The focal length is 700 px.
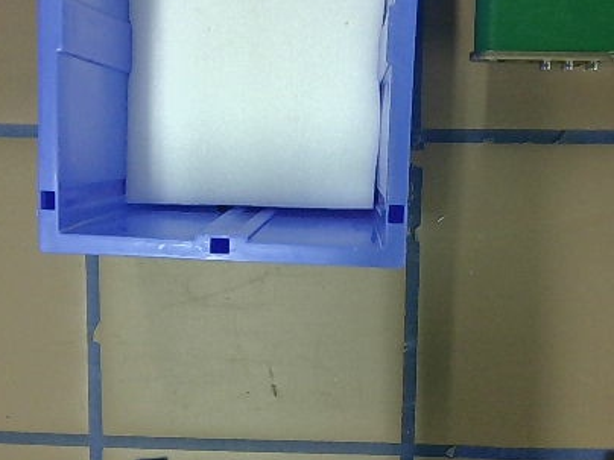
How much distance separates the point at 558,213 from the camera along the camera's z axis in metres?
0.509

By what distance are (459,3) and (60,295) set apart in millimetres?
371

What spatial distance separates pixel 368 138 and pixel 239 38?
0.114 meters

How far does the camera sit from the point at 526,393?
529 millimetres

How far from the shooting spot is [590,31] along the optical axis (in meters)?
0.426

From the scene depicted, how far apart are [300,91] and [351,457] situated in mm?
282

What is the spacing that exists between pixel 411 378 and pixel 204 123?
0.245 meters

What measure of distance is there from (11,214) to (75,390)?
5.74 inches

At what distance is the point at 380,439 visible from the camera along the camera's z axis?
0.543m

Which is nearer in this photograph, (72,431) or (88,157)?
(88,157)

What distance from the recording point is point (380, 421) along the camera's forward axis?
1.776ft

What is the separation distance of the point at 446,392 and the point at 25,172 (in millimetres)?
361

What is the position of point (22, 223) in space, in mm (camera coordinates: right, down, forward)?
(-218, -5, 544)

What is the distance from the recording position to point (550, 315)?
1.705 feet

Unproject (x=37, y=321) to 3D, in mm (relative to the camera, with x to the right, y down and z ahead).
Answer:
(-209, 71, 554)

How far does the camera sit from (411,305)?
527 millimetres

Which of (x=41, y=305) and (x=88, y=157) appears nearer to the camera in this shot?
(x=88, y=157)

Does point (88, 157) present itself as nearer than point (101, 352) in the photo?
Yes

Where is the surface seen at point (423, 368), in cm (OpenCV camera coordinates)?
(8.8, 10.5, 53.3)

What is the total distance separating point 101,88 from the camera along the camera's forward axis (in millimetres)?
451

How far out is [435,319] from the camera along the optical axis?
0.527 m
